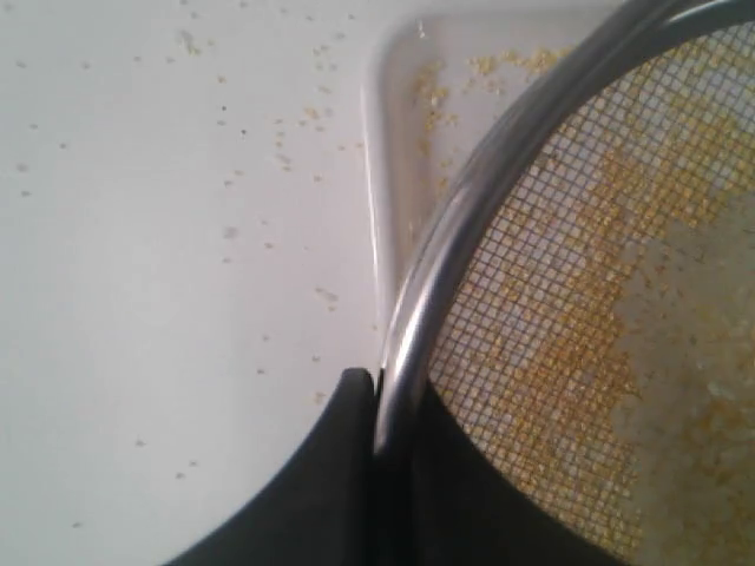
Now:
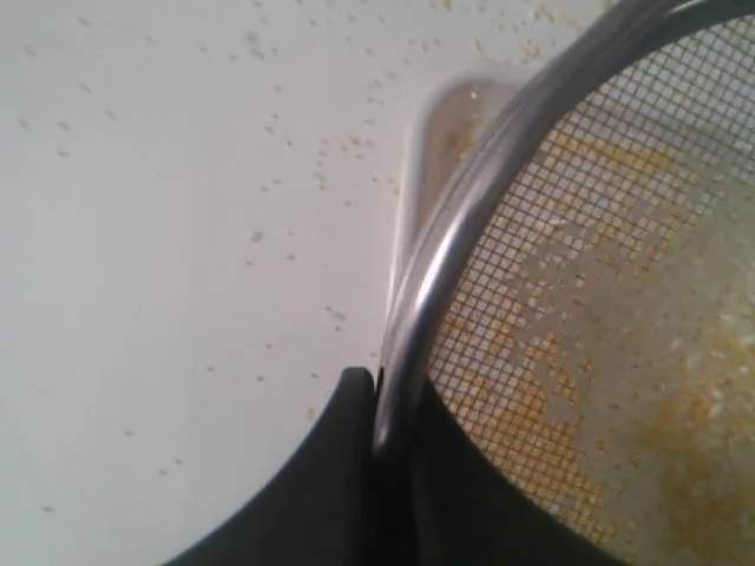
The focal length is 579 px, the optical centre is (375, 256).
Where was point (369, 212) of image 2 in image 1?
[340, 184]
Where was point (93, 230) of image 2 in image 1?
[72, 257]
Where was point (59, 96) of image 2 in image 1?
[14, 134]
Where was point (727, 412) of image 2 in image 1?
out of view
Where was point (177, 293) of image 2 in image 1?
[164, 302]
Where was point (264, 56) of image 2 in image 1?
[201, 47]
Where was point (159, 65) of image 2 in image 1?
[101, 82]
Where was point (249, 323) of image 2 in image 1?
[240, 320]
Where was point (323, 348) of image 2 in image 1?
[320, 331]
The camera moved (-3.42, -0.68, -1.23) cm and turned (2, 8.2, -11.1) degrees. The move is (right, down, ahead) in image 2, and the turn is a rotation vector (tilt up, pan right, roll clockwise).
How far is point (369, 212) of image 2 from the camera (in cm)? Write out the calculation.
Same point in image 1: (340, 184)
Lens distortion: small
Without the rotation = (340, 184) rotated by (-2, -8.2, 11.1) degrees = (269, 190)
Parallax in x = 269 - 369 = -100 px
Pixels from centre = 269 - 375 = -106 px
Depth = (focal length * move right - pixels from centre * move ahead) / parallax = (579 * (-3.42) - (-106) * (-1.23)) / (-100) = (-1980.18 - 130.38) / (-100) = -2110.56 / (-100) = 21.1 cm
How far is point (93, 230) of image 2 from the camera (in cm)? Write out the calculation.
Same point in image 1: (72, 257)
Lens distortion: small
Without the rotation = (72, 257) rotated by (-2, -8.2, 11.1) degrees = (-38, 206)
Parallax in x = -38 - 93 = -131 px
Pixels from centre = -38 - 375 = -413 px
Depth = (focal length * move right - pixels from centre * move ahead) / parallax = (579 * (-3.42) - (-413) * (-1.23)) / (-131) = (-1980.18 - 507.99) / (-131) = -2488.17 / (-131) = 19.0 cm
